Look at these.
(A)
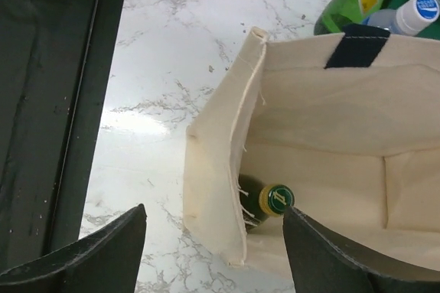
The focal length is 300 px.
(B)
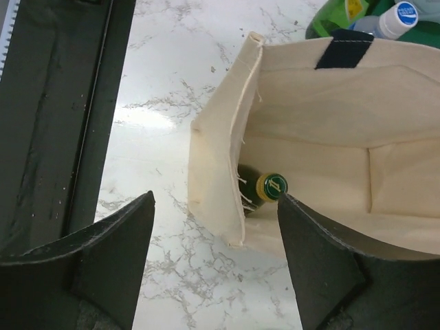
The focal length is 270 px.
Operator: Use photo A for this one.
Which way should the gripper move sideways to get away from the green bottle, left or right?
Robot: left
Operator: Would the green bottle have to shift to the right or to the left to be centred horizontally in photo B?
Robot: left
